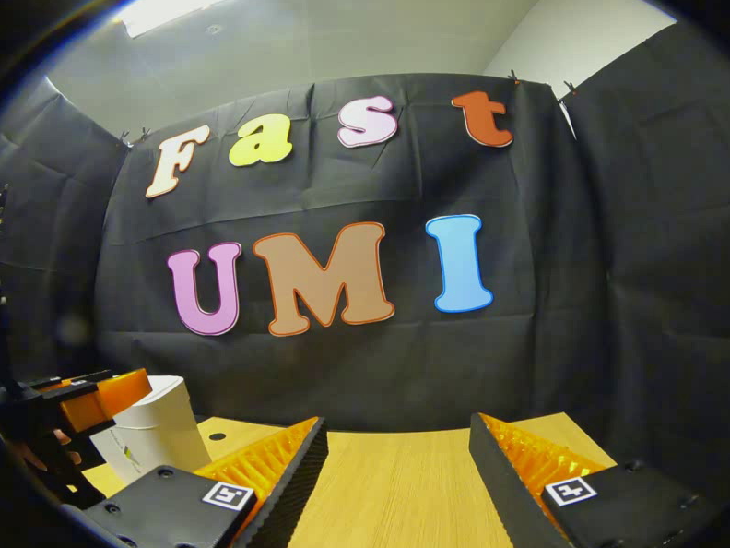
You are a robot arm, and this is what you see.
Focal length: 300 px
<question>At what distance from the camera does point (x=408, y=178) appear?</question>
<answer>Approximately 840 millimetres.</answer>
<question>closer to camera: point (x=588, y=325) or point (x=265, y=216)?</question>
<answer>Point (x=588, y=325).</answer>
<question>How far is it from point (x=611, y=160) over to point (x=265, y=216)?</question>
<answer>Best guess: 1091 millimetres.</answer>
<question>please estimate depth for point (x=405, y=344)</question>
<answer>Roughly 774 millimetres from the viewpoint.</answer>
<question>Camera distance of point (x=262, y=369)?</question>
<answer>Its depth is about 821 millimetres.</answer>
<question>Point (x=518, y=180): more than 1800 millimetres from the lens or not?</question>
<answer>Nope</answer>
